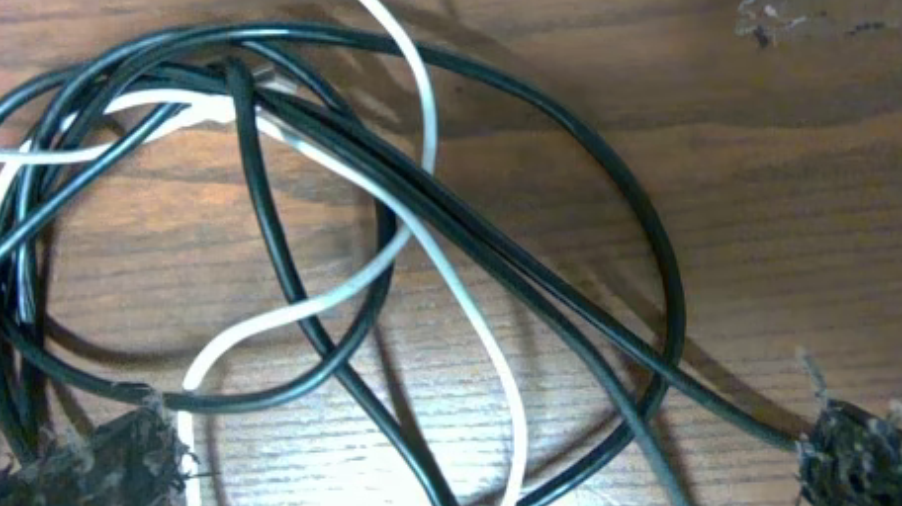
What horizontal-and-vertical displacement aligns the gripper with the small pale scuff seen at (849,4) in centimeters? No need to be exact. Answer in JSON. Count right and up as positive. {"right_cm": 10, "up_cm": 6}
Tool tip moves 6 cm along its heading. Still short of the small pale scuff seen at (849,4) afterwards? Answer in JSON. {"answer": true}
